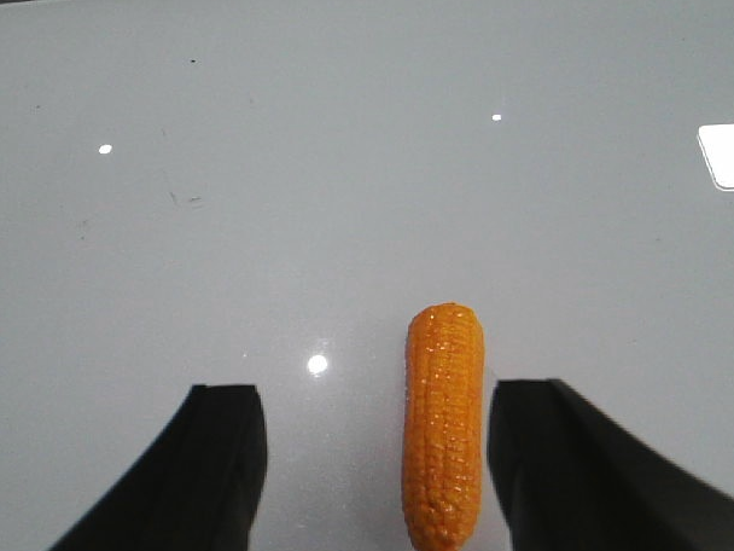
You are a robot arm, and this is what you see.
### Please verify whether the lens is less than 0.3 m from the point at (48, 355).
no

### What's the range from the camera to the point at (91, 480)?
0.346 m

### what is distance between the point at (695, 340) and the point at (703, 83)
0.264 m

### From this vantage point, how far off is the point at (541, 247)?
0.415 m

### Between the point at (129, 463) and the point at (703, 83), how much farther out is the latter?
0.155 m

